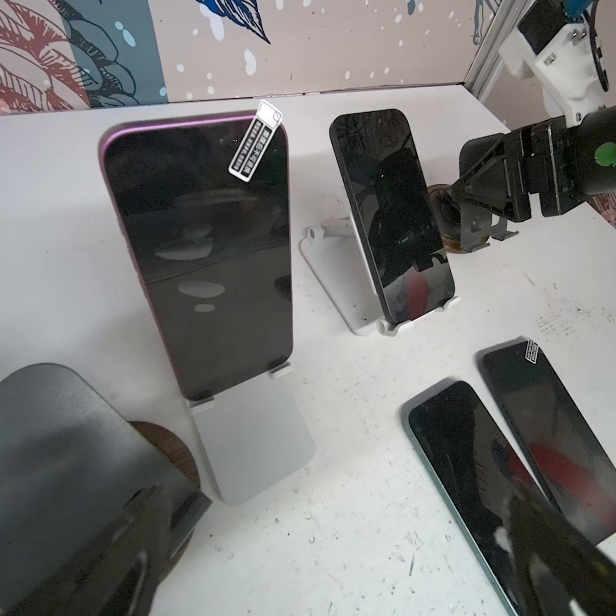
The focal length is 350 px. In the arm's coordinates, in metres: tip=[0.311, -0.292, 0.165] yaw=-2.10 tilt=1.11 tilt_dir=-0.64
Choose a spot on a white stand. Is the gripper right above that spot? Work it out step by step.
White stand: pixel (260, 445)
Going straight down, the gripper lands at: (276, 541)
Offset right in the image ~ -0.016 m
Offset up in the image ~ 0.050 m
Image right, in the arm's axes = (cos(yaw), sin(yaw)) = (cos(-2.10), sin(-2.10)) = (-0.505, -0.863)
Image up, in the arm's axes = (-sin(yaw), cos(yaw)) = (0.863, -0.505)
Move = offset right * image right + offset up * image up = -0.016 * (-0.505, -0.863) + 0.050 * (0.863, -0.505) = (0.051, -0.011) m
New position = tip + move = (0.311, -0.292) + (0.051, -0.011) = (0.362, -0.303) m
Distance to move = sqrt(0.051**2 + (-0.011)**2) = 0.052 m
Lined up (within 0.02 m)? 0.052 >= 0.02, so no
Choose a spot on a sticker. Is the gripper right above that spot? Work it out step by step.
Sticker: pixel (266, 120)
Going straight down, the gripper lands at: (276, 541)
Offset right in the image ~ -0.033 m
Offset up in the image ~ 0.122 m
Image right, in the arm's axes = (cos(yaw), sin(yaw)) = (cos(-2.10), sin(-2.10)) = (-0.505, -0.863)
Image up, in the arm's axes = (-sin(yaw), cos(yaw)) = (0.863, -0.505)
Move = offset right * image right + offset up * image up = -0.033 * (-0.505, -0.863) + 0.122 * (0.863, -0.505) = (0.122, -0.033) m
New position = tip + move = (0.311, -0.292) + (0.122, -0.033) = (0.433, -0.325) m
Distance to move = sqrt(0.122**2 + (-0.033)**2) = 0.126 m
Lined up (within 0.02 m)? 0.126 >= 0.02, so no
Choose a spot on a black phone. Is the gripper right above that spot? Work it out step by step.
Black phone: pixel (396, 227)
Going straight down, the gripper lands at: (276, 541)
Offset right in the image ~ 0.064 m
Offset up in the image ~ 0.181 m
Image right, in the arm's axes = (cos(yaw), sin(yaw)) = (cos(-2.10), sin(-2.10)) = (-0.505, -0.863)
Image up, in the arm's axes = (-sin(yaw), cos(yaw)) = (0.863, -0.505)
Move = offset right * image right + offset up * image up = 0.064 * (-0.505, -0.863) + 0.181 * (0.863, -0.505) = (0.124, -0.147) m
New position = tip + move = (0.311, -0.292) + (0.124, -0.147) = (0.435, -0.439) m
Distance to move = sqrt(0.124**2 + (-0.147)**2) = 0.192 m
Lined up (within 0.02 m)? 0.192 >= 0.02, so no
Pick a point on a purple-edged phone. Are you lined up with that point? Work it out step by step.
Purple-edged phone: pixel (205, 223)
Going straight down, the gripper lands at: (276, 541)
Offset right in the image ~ -0.054 m
Offset up in the image ~ 0.098 m
Image right, in the arm's axes = (cos(yaw), sin(yaw)) = (cos(-2.10), sin(-2.10)) = (-0.505, -0.863)
Image up, in the arm's axes = (-sin(yaw), cos(yaw)) = (0.863, -0.505)
Move = offset right * image right + offset up * image up = -0.054 * (-0.505, -0.863) + 0.098 * (0.863, -0.505) = (0.112, -0.003) m
New position = tip + move = (0.311, -0.292) + (0.112, -0.003) = (0.423, -0.295) m
Distance to move = sqrt(0.112**2 + (-0.003)**2) = 0.112 m
Lined up (within 0.02 m)? 0.112 >= 0.02, so no
